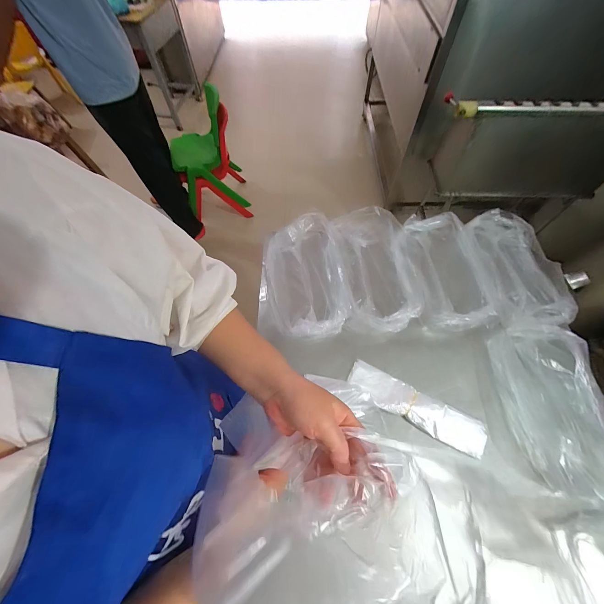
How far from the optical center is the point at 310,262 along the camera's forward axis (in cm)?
79.1

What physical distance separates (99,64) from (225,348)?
4.766 feet

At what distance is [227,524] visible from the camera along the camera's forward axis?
0.23m

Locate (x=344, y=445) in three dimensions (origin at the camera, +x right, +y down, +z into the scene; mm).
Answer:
(42, 144, 268)

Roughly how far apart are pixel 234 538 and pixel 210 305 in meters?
0.23

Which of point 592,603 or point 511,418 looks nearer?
point 592,603

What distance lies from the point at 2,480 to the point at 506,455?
0.77 m

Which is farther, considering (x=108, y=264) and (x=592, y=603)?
(x=592, y=603)

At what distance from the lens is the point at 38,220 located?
18.7cm

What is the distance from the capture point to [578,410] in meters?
0.59

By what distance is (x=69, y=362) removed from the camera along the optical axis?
0.17 metres

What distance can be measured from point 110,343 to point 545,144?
1.56 meters

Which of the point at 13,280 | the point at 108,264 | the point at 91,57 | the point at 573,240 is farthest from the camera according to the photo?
the point at 573,240

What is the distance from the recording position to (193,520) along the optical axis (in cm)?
34.3

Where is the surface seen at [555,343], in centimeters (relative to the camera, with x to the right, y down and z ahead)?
(60.5, 10.0, 63.9)

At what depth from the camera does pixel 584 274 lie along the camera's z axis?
1.24 meters

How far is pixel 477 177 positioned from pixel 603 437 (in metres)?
1.09

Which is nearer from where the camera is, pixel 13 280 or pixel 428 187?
pixel 13 280

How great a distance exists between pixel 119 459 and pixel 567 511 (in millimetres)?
774

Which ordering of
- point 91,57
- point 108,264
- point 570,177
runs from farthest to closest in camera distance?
point 570,177 → point 91,57 → point 108,264

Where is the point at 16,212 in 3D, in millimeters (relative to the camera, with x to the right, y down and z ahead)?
(-191, -60, 179)

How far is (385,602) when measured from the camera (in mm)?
189

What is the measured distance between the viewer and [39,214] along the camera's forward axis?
18.8 centimetres
